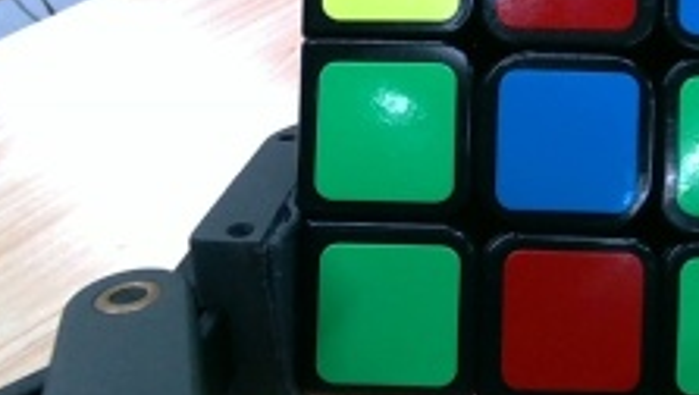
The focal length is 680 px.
> What's the camera depth reading for the cube @ (565, 139)?
About 3.0in from the camera.
> Kindly provide the distance between the surface at (296, 315) and the cube @ (565, 139).
Close to 1.5in.
> Estimate the distance from the camera to the surface at (296, 315).
I'd say 3.3in.
> Camera-to-surface at (211, 264) range?
The depth is 3.0in.
> What's the depth of the surface at (1, 377) in this frame?
It's 9.4in away.
> Estimate how far from the lens the surface at (277, 36) is.
Roughly 14.4in.
> What distance is the surface at (647, 189) from the camera at?
It's roughly 2.9in from the lens.
> When you look at this picture and think about how far things are from the camera, which would you say is nearer, the surface at (67, 152) or the surface at (525, 377)?
The surface at (525, 377) is closest.
